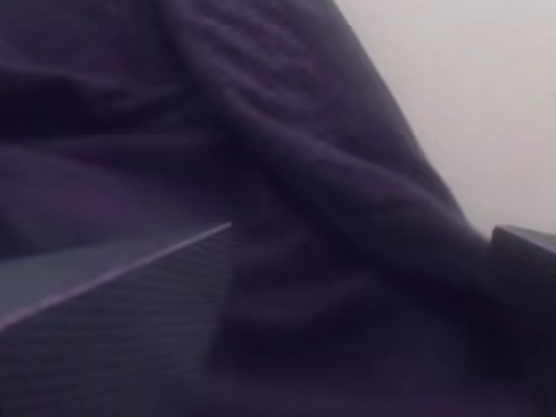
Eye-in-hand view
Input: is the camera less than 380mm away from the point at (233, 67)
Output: yes
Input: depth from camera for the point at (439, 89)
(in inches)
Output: The distance from the camera to the point at (439, 89) is 9.9in.
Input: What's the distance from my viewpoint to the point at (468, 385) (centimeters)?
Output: From the lens, the point at (468, 385) is about 17.2cm away.
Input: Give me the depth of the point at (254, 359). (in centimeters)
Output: Looking through the camera, the point at (254, 359) is about 18.3cm away.
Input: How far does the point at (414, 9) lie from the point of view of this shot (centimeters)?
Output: The range from the camera to the point at (414, 9) is 27.4cm.
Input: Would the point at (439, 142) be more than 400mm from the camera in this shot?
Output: no
